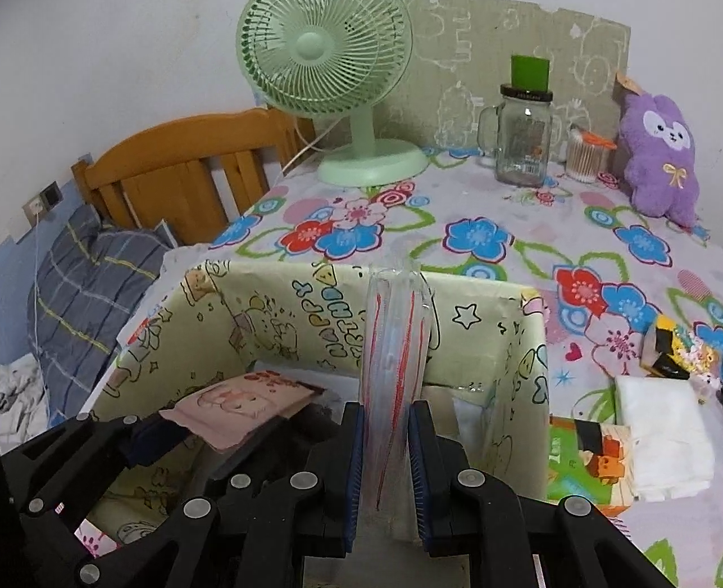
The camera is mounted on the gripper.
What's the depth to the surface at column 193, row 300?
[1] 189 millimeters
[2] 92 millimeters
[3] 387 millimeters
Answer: [1] 189 millimeters
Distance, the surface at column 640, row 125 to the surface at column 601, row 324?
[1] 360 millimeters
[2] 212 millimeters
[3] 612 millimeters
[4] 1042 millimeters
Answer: [1] 360 millimeters
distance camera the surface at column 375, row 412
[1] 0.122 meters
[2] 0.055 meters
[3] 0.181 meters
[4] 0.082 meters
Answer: [1] 0.122 meters
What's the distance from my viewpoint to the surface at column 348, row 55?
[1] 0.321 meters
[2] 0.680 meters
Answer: [1] 0.321 meters
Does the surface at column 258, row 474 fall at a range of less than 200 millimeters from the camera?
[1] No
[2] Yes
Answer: [2] Yes
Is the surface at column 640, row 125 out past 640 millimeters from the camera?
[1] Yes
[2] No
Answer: [2] No
